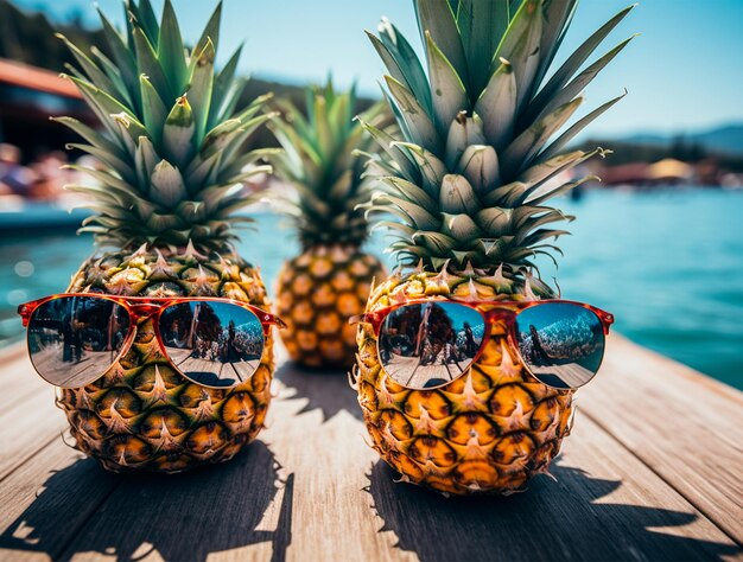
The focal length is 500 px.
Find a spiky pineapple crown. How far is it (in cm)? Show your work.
Location: (325, 165)
Edge pixels: (328, 80), (329, 243)
Apparent span = sqrt((329 - 328)^2 + (243 - 80)^2) = 163 px
Physical span ≈ 16.7 cm
Distance = focal length * physical span / apparent span = 500 * 16.7 / 163 = 51.2 cm
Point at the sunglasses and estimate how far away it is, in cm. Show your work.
Location: (177, 331)
Edge pixels: (27, 333), (284, 326)
Apparent span = sqrt((284 - 27)^2 + (333 - 326)^2) = 257 px
Physical span ≈ 14.3 cm
Distance = focal length * physical span / apparent span = 500 * 14.3 / 257 = 27.8 cm
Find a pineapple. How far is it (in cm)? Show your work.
Location: (324, 227)
Edge pixels: (324, 364), (329, 80)
Apparent span = sqrt((329 - 324)^2 + (364 - 80)^2) = 284 px
Physical span ≈ 28.7 cm
Distance = focal length * physical span / apparent span = 500 * 28.7 / 284 = 50.5 cm
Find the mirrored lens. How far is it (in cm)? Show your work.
Location: (430, 343)
Edge pixels: (380, 359), (484, 325)
Apparent span = sqrt((484 - 380)^2 + (359 - 325)^2) = 109 px
Physical span ≈ 5.8 cm
Distance = focal length * physical span / apparent span = 500 * 5.8 / 109 = 26.6 cm
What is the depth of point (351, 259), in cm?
51.0
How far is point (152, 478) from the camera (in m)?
0.30
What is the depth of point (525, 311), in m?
0.26
